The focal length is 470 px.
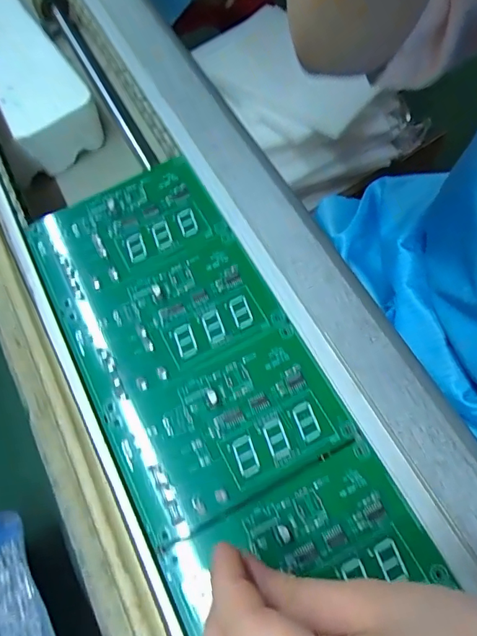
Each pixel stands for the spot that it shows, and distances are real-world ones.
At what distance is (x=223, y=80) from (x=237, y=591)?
2.398ft

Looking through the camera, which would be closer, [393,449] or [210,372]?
[393,449]

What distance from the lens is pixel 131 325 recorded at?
29.7cm

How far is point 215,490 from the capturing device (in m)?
0.254

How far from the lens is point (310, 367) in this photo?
0.276 metres

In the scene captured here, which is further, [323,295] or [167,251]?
[167,251]

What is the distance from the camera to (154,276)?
308 mm

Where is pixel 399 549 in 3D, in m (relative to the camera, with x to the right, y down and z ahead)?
(0.080, 0.115, 0.235)

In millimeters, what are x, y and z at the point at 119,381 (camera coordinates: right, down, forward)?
(-72, 38, 283)

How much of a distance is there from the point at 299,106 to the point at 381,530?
2.113ft

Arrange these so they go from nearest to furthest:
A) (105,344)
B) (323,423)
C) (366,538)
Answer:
(366,538)
(323,423)
(105,344)

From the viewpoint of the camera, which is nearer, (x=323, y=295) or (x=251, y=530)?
(x=251, y=530)

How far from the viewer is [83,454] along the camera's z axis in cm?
25.2

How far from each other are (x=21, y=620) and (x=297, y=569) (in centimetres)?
13.1

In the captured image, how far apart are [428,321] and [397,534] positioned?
0.185 m

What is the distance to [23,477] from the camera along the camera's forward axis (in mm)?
452

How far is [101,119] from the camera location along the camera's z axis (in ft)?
1.596

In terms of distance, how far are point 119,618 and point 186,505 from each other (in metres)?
0.058

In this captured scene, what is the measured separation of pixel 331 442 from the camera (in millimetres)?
259

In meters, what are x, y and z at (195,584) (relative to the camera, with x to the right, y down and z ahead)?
(-0.022, 0.133, 0.237)

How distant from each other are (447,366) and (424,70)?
21.3cm

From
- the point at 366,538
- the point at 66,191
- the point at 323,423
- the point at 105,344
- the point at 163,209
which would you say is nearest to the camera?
the point at 366,538

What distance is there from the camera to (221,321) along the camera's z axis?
29.2 centimetres
